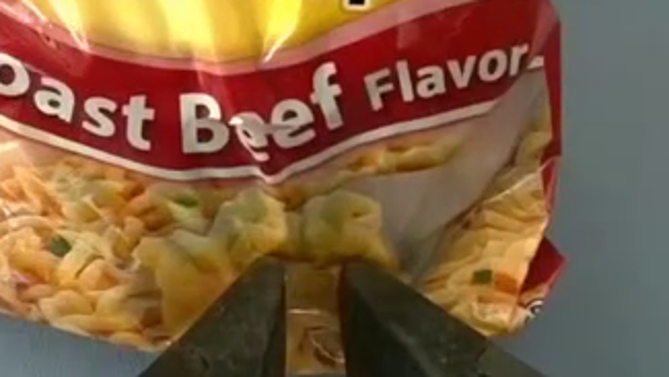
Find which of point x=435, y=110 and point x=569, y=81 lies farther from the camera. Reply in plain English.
Of point x=435, y=110 and point x=569, y=81, the one sitting further away is point x=569, y=81.

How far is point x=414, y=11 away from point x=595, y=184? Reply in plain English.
The distance of point x=414, y=11 from point x=595, y=184 is about 6.1 centimeters.

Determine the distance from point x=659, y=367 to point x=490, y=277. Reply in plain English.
Measured in 3D, the distance from point x=659, y=367 to point x=490, y=277 is 3.8 centimeters.

